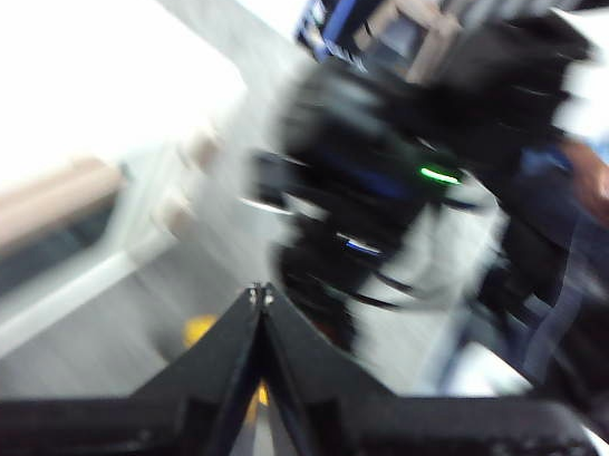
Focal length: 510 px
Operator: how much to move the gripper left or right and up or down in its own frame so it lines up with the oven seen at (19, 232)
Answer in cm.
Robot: left 10.8 cm / down 2.3 cm
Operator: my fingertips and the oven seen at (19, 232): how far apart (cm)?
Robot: approximately 15.1 cm
